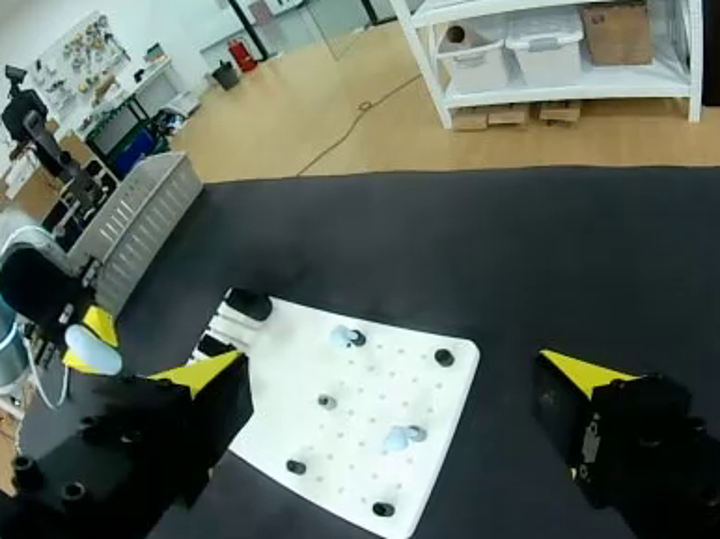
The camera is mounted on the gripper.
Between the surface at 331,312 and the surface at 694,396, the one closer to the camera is the surface at 694,396.
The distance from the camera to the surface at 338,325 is 35.1cm.
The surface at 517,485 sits 21.2cm from the camera.
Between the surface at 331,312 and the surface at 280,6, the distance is 424.5cm.
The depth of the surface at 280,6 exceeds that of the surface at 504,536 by 326.1cm.
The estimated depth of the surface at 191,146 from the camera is 333.4cm.
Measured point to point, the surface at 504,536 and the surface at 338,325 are 22.3cm apart.
